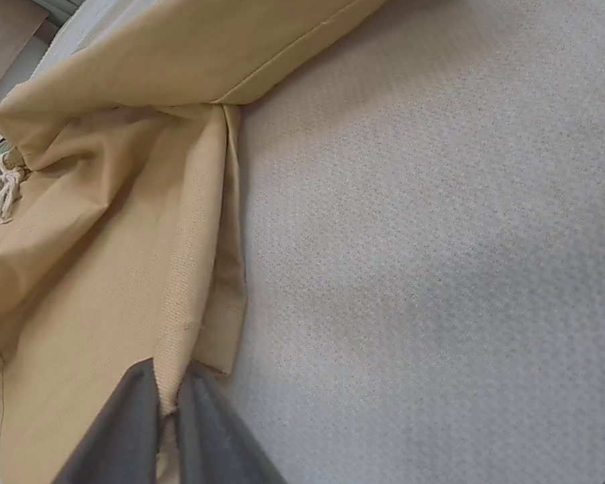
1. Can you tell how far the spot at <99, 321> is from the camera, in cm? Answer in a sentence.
Relative to the camera, the spot at <99, 321> sits at a depth of 13.3 centimetres.
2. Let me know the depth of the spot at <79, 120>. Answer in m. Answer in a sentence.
The estimated depth of the spot at <79, 120> from the camera is 0.175 metres.
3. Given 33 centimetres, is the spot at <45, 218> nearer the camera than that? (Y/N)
Y.
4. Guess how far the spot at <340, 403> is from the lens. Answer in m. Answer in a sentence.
In camera coordinates, the spot at <340, 403> has a depth of 0.085 metres.
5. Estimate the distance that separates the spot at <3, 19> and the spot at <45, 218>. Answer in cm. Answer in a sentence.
The estimated distance from the spot at <45, 218> to the spot at <3, 19> is 128.3 centimetres.
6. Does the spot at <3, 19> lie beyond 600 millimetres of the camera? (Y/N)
Y.
